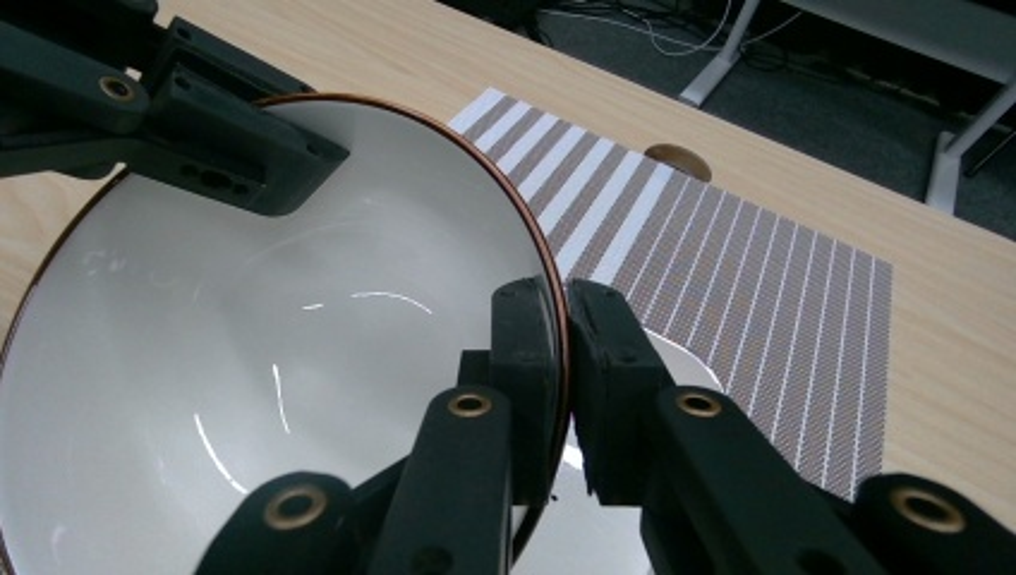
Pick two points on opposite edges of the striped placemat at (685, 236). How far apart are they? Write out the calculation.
True size ≈ 28.9 cm
Endpoints: (526, 104), (883, 402)
Size in pixels = √((883 - 526)² + (402 - 104)²) = 465 px
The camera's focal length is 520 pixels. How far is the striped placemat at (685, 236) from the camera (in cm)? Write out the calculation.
Depth = focal length · true size / size in pixels = 520 · 28.9 / 465 = 32.3 cm
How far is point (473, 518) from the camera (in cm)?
5.0
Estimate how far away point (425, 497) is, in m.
0.052
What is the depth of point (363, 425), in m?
0.135
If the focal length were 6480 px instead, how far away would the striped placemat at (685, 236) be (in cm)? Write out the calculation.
Depth = focal length · true size / size in pixels = 6480 · 28.9 / 465 = 402.7 cm
